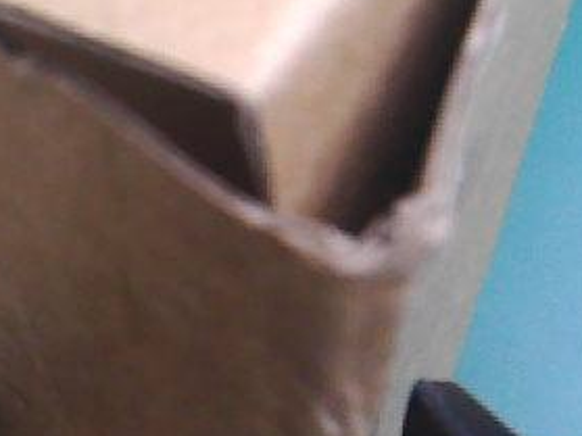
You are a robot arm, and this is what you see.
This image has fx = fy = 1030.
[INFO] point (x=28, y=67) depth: 8 centimetres
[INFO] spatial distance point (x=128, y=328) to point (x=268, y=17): 4 centimetres
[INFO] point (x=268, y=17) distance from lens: 7 centimetres
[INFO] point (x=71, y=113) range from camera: 8 centimetres
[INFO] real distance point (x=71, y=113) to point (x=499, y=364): 20 centimetres
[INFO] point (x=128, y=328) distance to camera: 9 centimetres
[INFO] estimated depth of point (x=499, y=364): 26 centimetres
